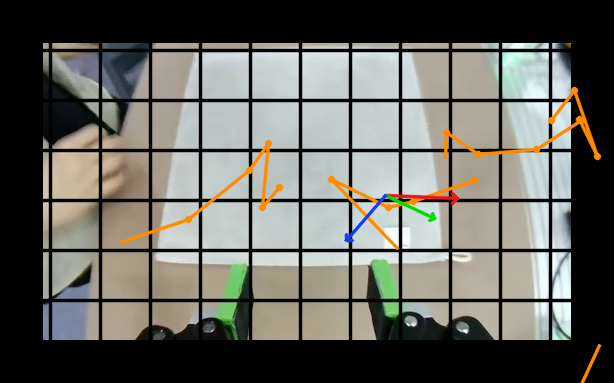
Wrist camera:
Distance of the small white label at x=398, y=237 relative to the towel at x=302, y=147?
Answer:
16.8 centimeters
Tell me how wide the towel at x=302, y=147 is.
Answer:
35.9 centimeters
